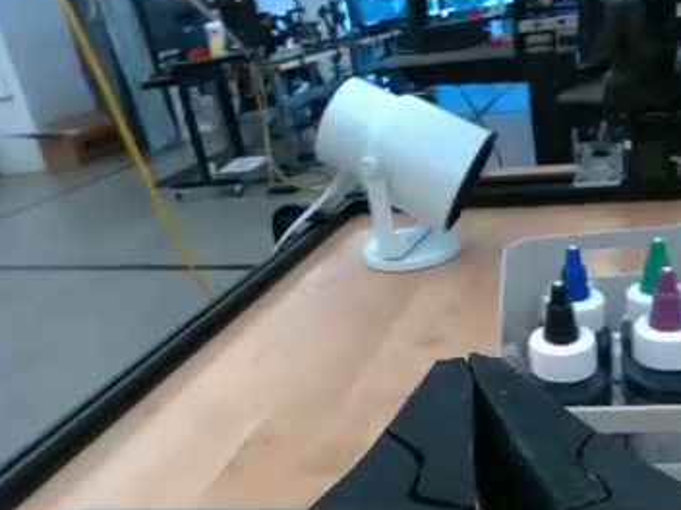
Estimate how far from the lens pixel <620, 99> is. Report lengths in cm. Answer in a sentence. Pixel <620, 99> has a depth from the camera of 65.2 centimeters.
Which one is deeper in the image, pixel <674, 412> or pixel <267, 136>? Answer in a sentence. Of the pair pixel <267, 136> and pixel <674, 412>, the one farther out is pixel <267, 136>.
Give the depth of pixel <82, 483> relative to the camera. Report lengths in cm. Answer in a sentence. Judging by eye, pixel <82, 483> is 41.0 centimeters from the camera.
how far past pixel <542, 255> is pixel <289, 151>, depth-wise
Report lengths in cm. Answer in a sentence. Pixel <289, 151> is farther from the camera than pixel <542, 255> by 403.6 centimeters.
Pixel <22, 31> to pixel <542, 255>, how far (cm)? Answer in a sentence. The segment joining pixel <22, 31> and pixel <542, 255> has a length of 604.0 centimeters.
please estimate depth for pixel <22, 31>
Report lengths in cm. Answer in a sentence. The scene depth at pixel <22, 31> is 546.5 centimeters.
